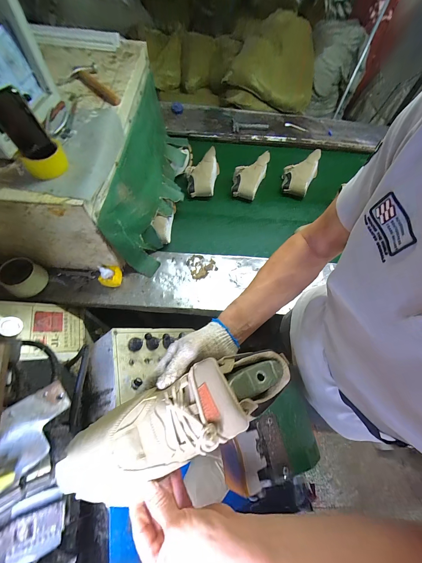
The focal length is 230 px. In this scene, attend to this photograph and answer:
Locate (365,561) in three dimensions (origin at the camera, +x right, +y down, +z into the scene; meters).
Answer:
(0.164, 0.297, 0.247)

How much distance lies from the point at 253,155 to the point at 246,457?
130.4cm

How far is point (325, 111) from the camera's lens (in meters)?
1.95

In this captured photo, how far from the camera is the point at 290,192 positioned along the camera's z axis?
1117 mm

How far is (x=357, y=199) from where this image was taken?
0.30m

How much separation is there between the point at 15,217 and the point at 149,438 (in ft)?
2.14

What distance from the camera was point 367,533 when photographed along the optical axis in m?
0.27

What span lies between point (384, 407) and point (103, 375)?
651 millimetres

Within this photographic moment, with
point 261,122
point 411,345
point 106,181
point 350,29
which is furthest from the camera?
point 350,29

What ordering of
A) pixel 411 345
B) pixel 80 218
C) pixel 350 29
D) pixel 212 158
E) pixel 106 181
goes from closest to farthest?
pixel 411 345 < pixel 80 218 < pixel 106 181 < pixel 212 158 < pixel 350 29

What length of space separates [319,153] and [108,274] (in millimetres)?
1115

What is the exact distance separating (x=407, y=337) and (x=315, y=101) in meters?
2.26

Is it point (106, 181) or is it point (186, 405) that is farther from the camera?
point (106, 181)

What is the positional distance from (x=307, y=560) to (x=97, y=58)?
5.116 ft

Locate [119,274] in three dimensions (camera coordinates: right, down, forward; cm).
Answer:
(-32.4, -2.5, 82.1)

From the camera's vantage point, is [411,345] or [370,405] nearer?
[411,345]

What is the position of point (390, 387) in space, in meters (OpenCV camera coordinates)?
(0.209, 0.124, 0.272)

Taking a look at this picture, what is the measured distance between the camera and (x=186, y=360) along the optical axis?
13.45 inches

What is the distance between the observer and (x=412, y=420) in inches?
9.82

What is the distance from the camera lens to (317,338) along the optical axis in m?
0.47

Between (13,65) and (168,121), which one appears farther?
(168,121)

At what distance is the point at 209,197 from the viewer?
108.9 cm

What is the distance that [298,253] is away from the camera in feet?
1.39
